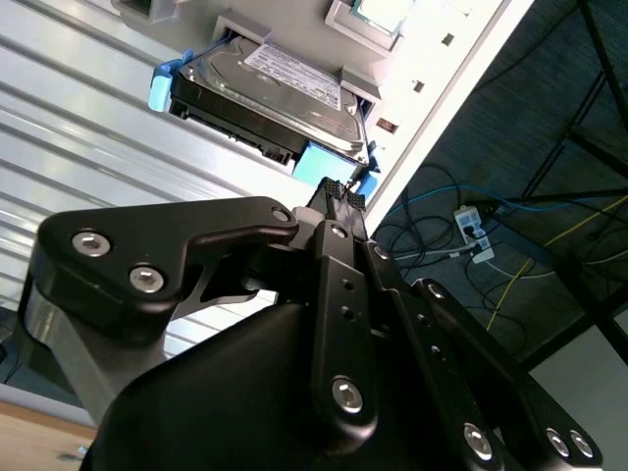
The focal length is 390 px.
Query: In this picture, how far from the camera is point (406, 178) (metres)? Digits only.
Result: 0.362
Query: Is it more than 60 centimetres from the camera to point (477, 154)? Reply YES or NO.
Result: YES
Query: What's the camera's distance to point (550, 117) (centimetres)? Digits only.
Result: 110.6
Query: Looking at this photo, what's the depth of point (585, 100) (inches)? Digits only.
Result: 42.2
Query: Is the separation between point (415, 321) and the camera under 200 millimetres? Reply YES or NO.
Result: YES
